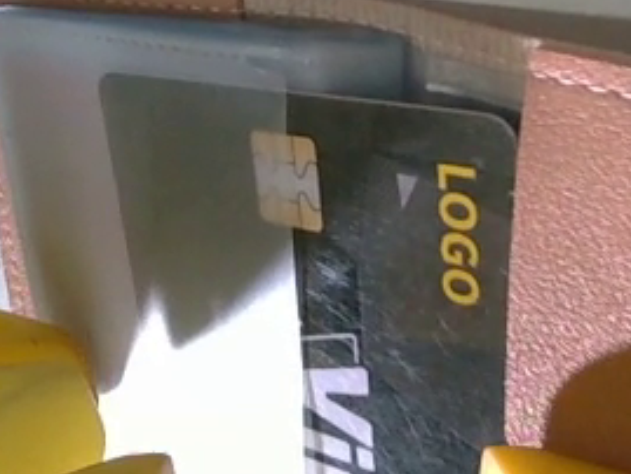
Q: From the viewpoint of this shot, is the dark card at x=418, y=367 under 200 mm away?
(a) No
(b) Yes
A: (b)
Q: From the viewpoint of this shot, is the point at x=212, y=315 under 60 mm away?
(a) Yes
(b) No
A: (b)
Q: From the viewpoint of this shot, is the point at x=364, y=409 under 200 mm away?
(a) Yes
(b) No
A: (a)
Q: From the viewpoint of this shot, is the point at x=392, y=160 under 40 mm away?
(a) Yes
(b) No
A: (b)
